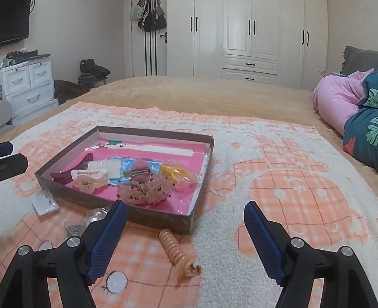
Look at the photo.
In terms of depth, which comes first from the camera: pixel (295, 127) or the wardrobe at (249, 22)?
pixel (295, 127)
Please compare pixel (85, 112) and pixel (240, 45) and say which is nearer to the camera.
pixel (85, 112)
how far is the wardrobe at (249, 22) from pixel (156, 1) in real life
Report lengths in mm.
around 1649 millimeters
